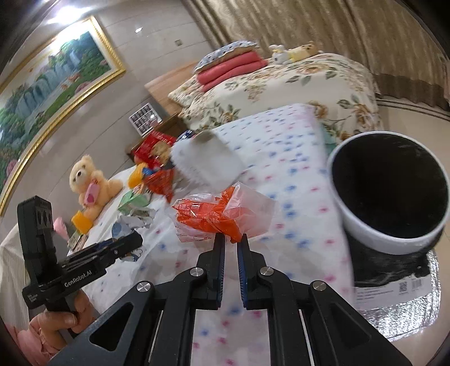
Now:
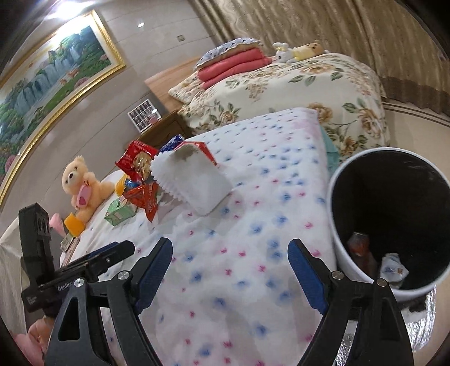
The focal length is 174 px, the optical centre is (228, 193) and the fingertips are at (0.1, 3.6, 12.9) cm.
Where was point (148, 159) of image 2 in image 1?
[166, 147]
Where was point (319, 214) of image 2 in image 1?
[322, 181]
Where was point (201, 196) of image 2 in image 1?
[220, 173]
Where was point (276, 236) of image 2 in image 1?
[288, 200]
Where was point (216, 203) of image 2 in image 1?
[233, 180]
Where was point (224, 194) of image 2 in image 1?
[239, 173]
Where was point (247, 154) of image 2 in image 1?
[255, 142]
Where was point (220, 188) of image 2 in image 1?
[236, 167]
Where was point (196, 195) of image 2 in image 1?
[216, 173]
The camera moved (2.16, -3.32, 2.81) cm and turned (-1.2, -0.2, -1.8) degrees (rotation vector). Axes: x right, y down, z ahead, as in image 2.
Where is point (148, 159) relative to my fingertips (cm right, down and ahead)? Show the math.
Same point in image 1: (166, 147)
Lens distortion: too large to triangulate
Estimated depth ≈ 23.1 cm
Right of the camera ≈ -11.7 cm
Down from the camera ≈ -4.9 cm
From the fingertips = (right, down, depth) - fingertips = (-11.7, -4.9, 23.1) - (0.1, 3.6, 12.9) = (-11.8, -8.5, 10.2) cm
Between the fingers? no
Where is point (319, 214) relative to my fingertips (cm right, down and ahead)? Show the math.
Same point in image 1: (322, 181)
Lens distortion: too large to triangulate
Estimated depth ≈ 14.4 cm
Right of the camera ≈ 8.4 cm
Down from the camera ≈ 1.9 cm
From the fingertips = (right, down, depth) - fingertips = (8.4, 1.9, 14.4) - (0.1, 3.6, 12.9) = (8.3, -1.7, 1.5) cm
Between the fingers? no
